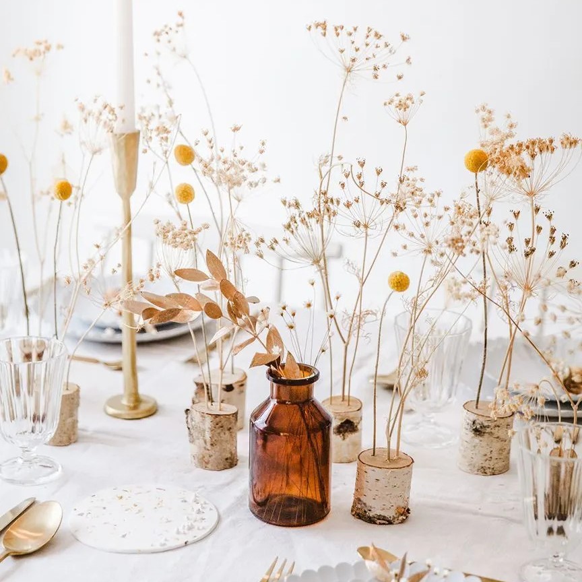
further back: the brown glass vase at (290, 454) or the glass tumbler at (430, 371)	The glass tumbler
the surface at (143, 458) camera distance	1.27 m
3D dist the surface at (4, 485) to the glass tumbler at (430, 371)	0.45 m
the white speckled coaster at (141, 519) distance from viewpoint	1.15 m
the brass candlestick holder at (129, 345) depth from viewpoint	1.37 m
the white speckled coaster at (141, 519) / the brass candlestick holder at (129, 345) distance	0.27 m
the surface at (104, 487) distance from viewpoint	1.21 m
